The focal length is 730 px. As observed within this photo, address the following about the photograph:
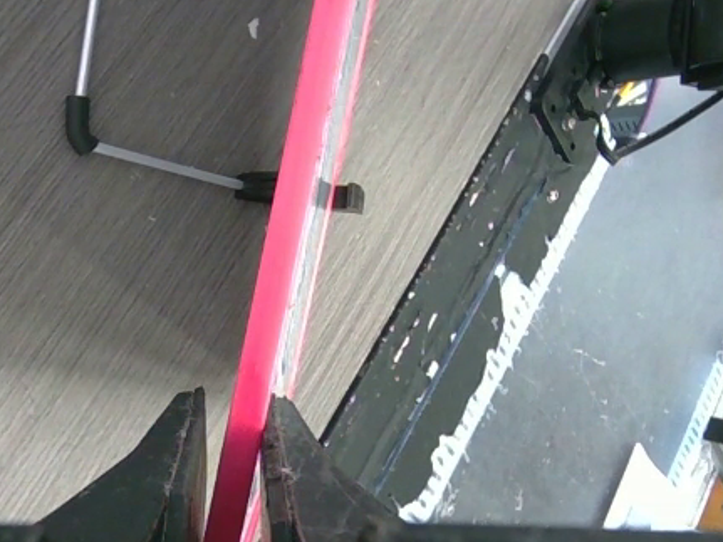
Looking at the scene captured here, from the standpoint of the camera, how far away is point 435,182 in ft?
1.64

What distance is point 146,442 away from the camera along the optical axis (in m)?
0.11

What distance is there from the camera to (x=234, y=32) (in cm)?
37.4

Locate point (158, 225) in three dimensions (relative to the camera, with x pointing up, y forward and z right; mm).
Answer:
(23, 349, -100)

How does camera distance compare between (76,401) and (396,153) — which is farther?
(396,153)

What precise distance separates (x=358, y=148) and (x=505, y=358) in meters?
0.22

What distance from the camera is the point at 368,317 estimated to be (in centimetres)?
46.2

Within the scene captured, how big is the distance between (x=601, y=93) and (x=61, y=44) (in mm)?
448

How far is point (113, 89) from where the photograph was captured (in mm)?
327

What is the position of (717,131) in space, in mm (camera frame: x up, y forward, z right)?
(139, 813, 353)

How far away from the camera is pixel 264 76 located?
1.280 ft

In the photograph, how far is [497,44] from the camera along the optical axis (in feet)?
1.76

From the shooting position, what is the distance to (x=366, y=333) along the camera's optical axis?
1.520ft

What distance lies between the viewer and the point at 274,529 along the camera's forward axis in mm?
80

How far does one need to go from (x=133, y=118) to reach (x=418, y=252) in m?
0.22

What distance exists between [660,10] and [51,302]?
0.48 meters

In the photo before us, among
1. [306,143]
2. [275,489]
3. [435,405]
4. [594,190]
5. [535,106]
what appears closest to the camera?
[275,489]

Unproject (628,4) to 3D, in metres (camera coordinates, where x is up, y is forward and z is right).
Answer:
(0.196, 0.590, 0.193)

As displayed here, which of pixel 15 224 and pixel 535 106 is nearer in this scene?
pixel 15 224

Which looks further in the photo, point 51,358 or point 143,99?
point 143,99

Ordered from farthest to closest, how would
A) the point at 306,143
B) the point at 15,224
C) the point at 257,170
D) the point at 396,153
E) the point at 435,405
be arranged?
the point at 435,405, the point at 396,153, the point at 257,170, the point at 15,224, the point at 306,143

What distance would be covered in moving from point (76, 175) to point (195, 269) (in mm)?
79

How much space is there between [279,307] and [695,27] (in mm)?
509
